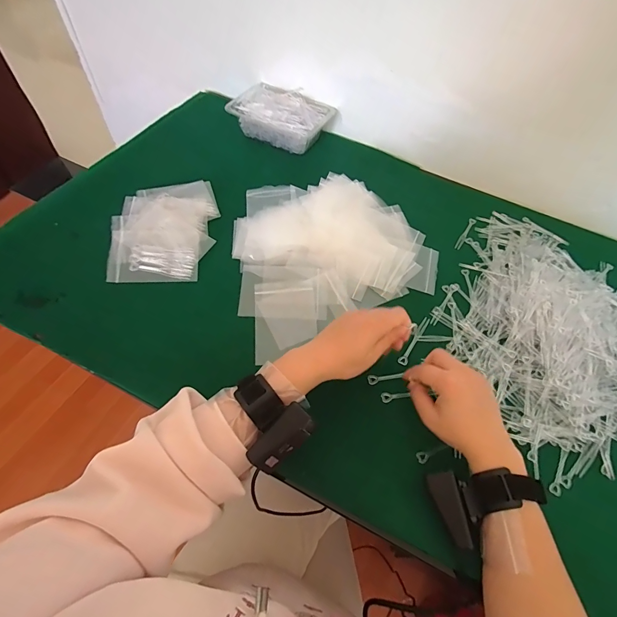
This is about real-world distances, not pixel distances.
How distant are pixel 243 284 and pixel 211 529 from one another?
340 mm

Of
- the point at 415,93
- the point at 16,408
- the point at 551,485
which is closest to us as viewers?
the point at 551,485

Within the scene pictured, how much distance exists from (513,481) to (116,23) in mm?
1154

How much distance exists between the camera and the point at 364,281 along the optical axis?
526mm

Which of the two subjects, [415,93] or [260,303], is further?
[415,93]

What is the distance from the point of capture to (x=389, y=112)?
699 millimetres

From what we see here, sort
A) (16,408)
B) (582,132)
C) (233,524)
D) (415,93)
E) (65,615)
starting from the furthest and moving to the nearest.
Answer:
(16,408), (415,93), (582,132), (233,524), (65,615)

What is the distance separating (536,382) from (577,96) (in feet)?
1.452

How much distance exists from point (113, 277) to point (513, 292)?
0.563 m

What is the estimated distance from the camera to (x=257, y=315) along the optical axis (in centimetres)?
49.1

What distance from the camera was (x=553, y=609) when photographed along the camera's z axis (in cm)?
28.6

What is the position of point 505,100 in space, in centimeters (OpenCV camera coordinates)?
(32.8, -34.5, 60.7)

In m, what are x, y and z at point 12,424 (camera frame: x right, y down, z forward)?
(-0.943, 0.370, 1.178)

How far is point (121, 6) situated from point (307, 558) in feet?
3.807

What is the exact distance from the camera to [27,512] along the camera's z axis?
0.271 metres

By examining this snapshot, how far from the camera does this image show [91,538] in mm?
255

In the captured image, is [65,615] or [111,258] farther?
[111,258]

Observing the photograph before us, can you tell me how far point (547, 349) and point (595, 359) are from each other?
0.062 m

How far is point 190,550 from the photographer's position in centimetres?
48.2

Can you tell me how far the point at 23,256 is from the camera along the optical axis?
518 mm

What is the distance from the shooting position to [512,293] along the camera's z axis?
0.515m

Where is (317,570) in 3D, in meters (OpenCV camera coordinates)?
(0.013, 0.391, 0.527)
